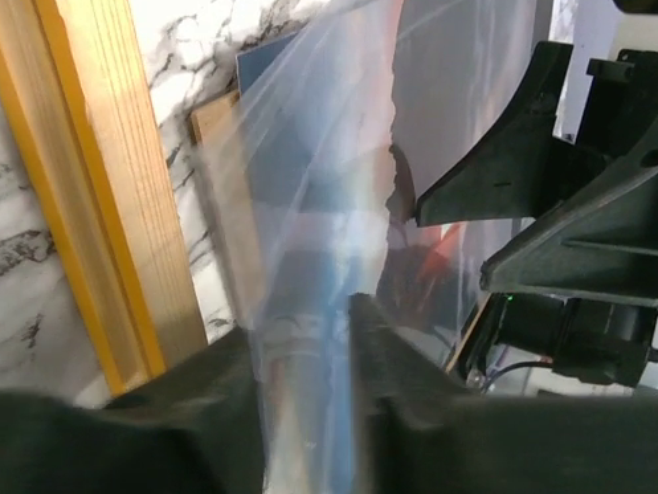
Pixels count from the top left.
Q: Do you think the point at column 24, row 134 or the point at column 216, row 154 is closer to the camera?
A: The point at column 24, row 134
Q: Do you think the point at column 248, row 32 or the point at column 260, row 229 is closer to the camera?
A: The point at column 248, row 32
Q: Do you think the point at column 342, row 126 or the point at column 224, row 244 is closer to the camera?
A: The point at column 224, row 244
